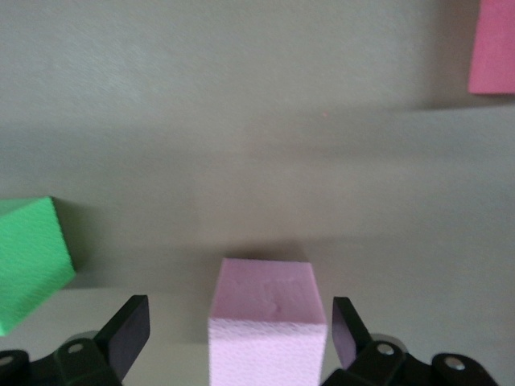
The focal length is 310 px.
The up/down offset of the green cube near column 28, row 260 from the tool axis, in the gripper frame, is 2.2 centimetres up.
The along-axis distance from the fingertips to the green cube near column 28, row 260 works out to 2.2 centimetres.
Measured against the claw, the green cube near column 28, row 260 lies left.
